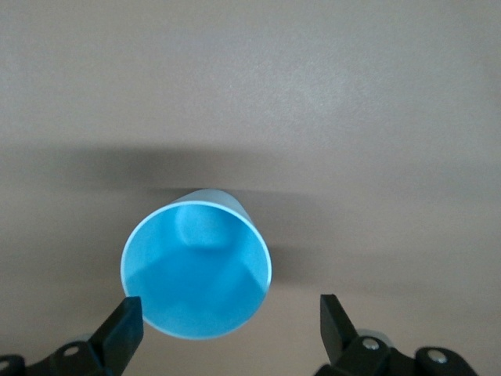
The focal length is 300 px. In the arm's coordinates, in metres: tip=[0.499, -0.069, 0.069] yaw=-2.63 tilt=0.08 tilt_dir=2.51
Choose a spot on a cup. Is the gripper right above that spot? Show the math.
Cup: pixel (197, 262)
Where the gripper would land: (233, 265)
Error right in the image: about -0.027 m
Error up in the image: about -0.005 m
Image right, in the arm's axes = (cos(yaw), sin(yaw)) = (cos(-2.63), sin(-2.63)) = (-0.872, -0.490)
Image up, in the arm's axes = (-sin(yaw), cos(yaw)) = (0.490, -0.872)
Move = error right * image right + error up * image up = -0.027 * (-0.872, -0.490) + (-0.005) * (0.490, -0.872) = (0.021, 0.018) m
Target = tip + move = (0.499, -0.069) + (0.021, 0.018) = (0.520, -0.051) m
Distance to move = sqrt(0.021^2 + 0.018^2) = 0.028 m
Lined up (within 0.02 m)? 0.028 >= 0.02, so no
